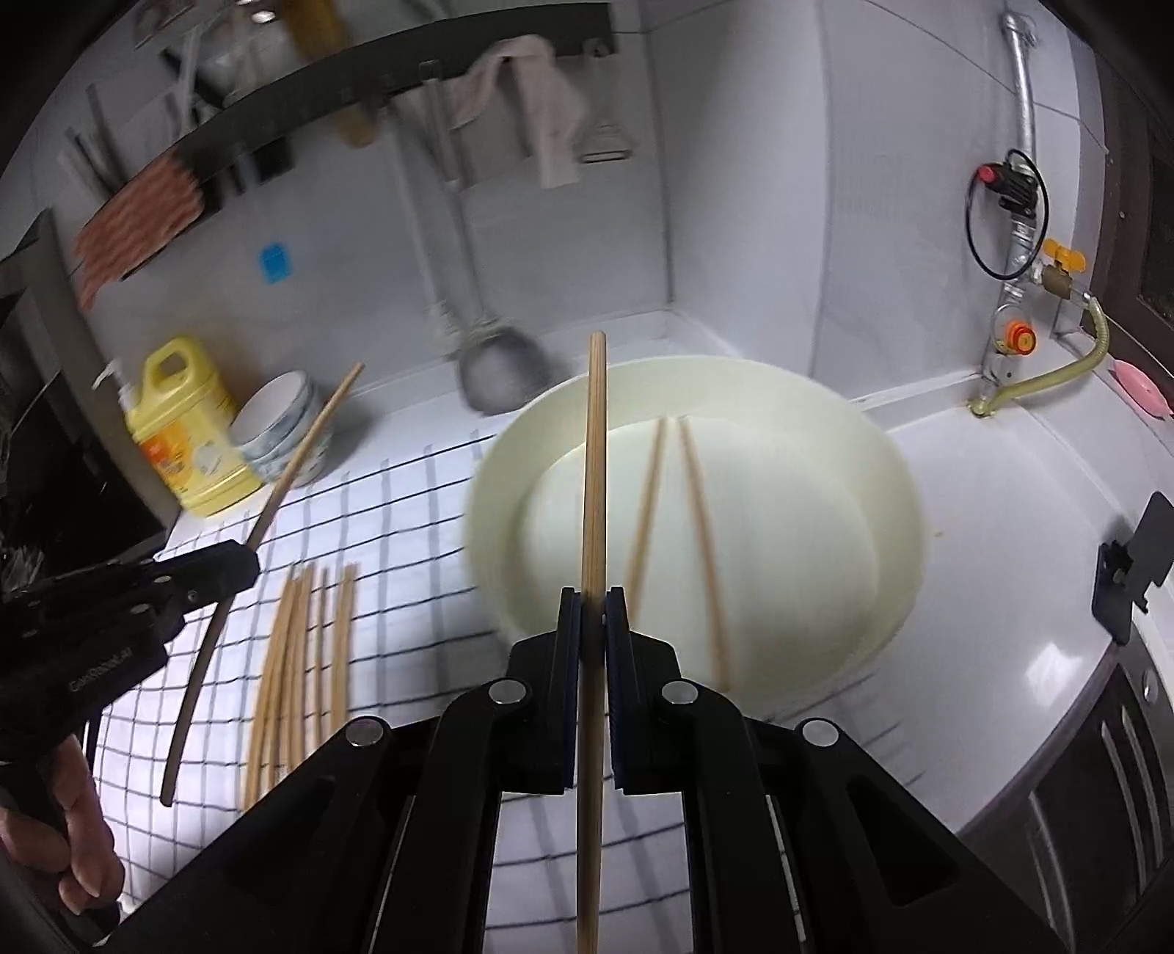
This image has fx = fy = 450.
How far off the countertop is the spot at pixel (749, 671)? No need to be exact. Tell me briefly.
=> It's 1 inch up.
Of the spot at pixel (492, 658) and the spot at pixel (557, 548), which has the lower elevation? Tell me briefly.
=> It's the spot at pixel (492, 658).
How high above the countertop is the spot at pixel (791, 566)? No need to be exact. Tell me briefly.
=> Its height is 1 inch.
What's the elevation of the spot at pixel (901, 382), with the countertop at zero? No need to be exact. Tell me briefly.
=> It's 2 inches up.
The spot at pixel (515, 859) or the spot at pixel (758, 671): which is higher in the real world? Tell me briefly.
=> It's the spot at pixel (758, 671).
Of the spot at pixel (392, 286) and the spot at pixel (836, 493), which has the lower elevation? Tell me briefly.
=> It's the spot at pixel (836, 493).
